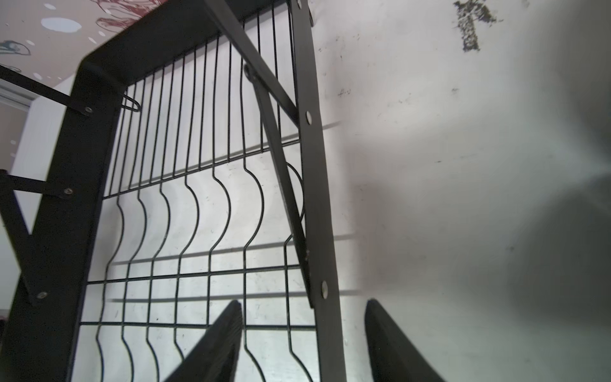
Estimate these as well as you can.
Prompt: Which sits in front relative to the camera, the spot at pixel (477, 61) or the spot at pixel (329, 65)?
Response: The spot at pixel (477, 61).

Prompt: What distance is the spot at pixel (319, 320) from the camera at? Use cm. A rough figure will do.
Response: 10 cm.

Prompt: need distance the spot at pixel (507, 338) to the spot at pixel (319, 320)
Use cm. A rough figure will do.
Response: 11 cm.

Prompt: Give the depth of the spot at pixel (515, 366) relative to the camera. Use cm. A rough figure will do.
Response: 12 cm.

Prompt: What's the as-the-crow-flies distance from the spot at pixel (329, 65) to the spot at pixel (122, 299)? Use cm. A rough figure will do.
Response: 32 cm.

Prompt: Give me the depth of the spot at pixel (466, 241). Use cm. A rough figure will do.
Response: 14 cm.

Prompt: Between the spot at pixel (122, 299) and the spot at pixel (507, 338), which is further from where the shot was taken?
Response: The spot at pixel (122, 299).

